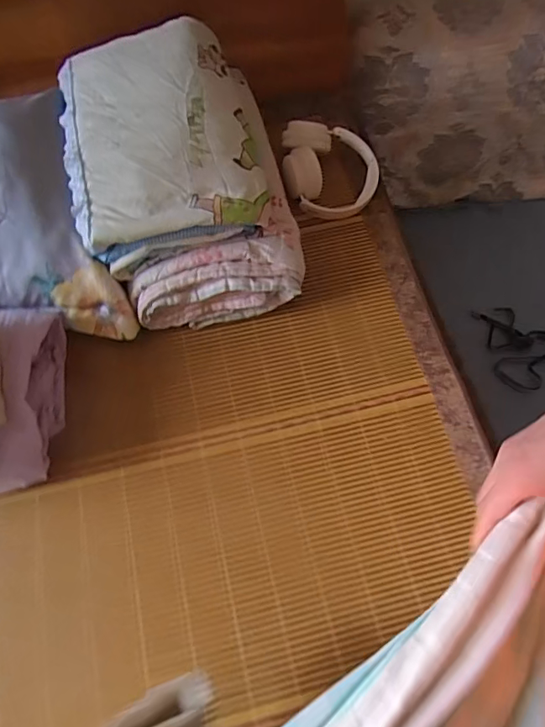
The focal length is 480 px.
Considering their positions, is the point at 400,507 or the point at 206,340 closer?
the point at 400,507

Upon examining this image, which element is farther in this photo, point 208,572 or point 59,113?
point 59,113

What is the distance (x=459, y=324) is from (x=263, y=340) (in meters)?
0.591

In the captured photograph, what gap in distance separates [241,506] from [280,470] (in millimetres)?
74

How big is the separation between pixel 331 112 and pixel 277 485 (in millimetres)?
760

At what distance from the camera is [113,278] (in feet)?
2.370

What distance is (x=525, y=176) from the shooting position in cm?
122.7

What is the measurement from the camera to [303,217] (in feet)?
2.790

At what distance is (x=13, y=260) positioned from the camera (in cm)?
69.0

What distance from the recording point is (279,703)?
1.899ft

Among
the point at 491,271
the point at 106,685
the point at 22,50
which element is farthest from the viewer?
the point at 491,271

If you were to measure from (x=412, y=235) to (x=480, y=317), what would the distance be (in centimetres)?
26.1

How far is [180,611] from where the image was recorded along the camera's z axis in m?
0.617

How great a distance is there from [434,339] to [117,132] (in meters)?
0.569

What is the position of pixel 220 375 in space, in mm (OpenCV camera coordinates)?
(-79, 18, 741)

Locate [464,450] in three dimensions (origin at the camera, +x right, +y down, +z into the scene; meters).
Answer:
(0.277, 0.125, 0.693)

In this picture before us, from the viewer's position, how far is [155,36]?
0.757 m

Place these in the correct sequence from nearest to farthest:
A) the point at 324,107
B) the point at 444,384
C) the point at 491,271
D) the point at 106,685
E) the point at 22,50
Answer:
the point at 106,685, the point at 444,384, the point at 22,50, the point at 324,107, the point at 491,271

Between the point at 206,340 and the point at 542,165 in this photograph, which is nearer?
the point at 206,340

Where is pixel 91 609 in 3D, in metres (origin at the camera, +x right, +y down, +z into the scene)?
(-0.230, 0.314, 0.617)

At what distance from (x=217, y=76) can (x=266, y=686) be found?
2.819 ft

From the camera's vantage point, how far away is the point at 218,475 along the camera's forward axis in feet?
2.251

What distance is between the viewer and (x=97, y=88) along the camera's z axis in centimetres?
73.7
